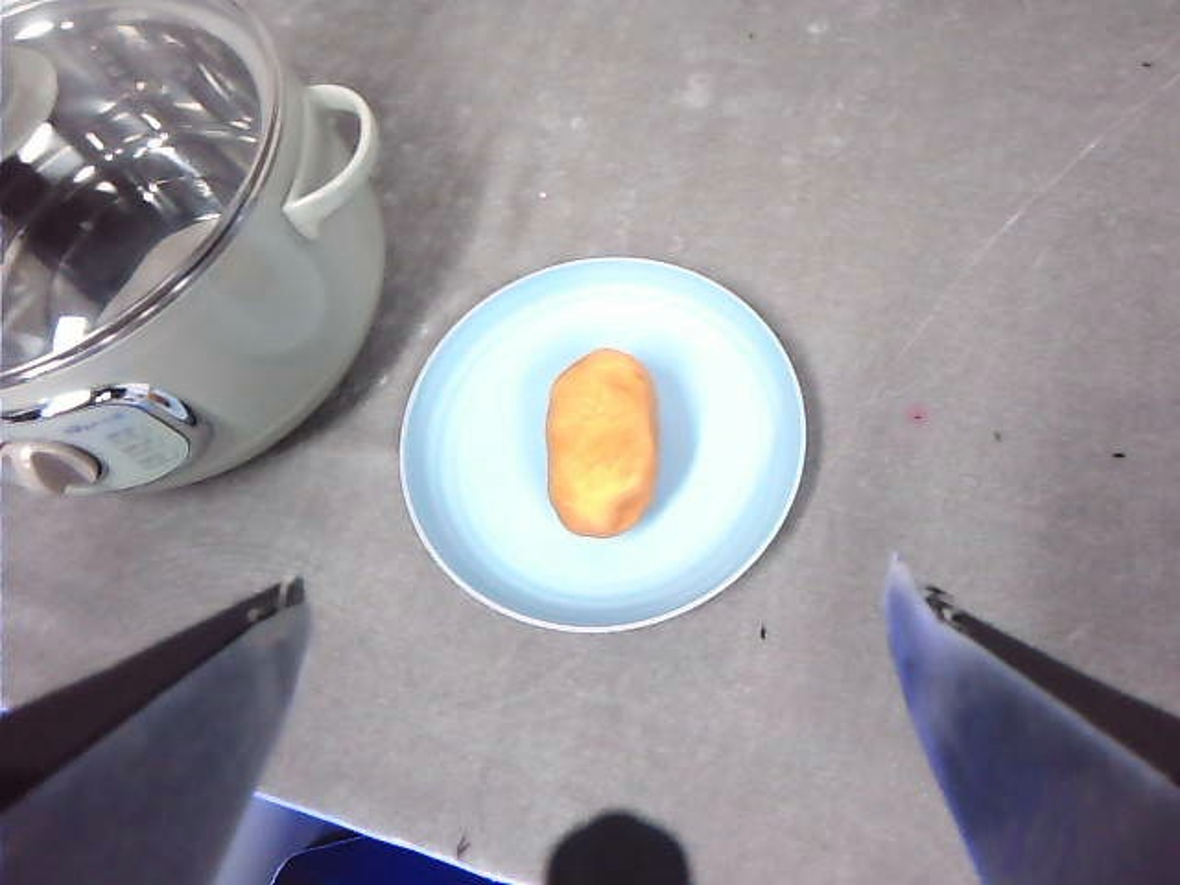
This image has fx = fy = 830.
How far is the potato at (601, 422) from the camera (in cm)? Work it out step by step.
Actual size ≈ 8.8 cm
Edges: (601, 349), (601, 535)
Size in pixels = 535 − 349 = 186 px
Depth = focal length × actual size ÷ size in pixels = 830 × 8.8 ÷ 186 = 39.3 cm
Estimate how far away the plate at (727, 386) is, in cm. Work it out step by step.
Actual size ≈ 19.8 cm
Edges: (401, 445), (804, 445)
Size in pixels = 804 − 401 = 403 px
Depth = focal length × actual size ÷ size in pixels = 830 × 19.8 ÷ 403 = 40.8 cm
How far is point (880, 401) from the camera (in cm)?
41.9
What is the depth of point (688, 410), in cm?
42.4
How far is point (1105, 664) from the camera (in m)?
0.36
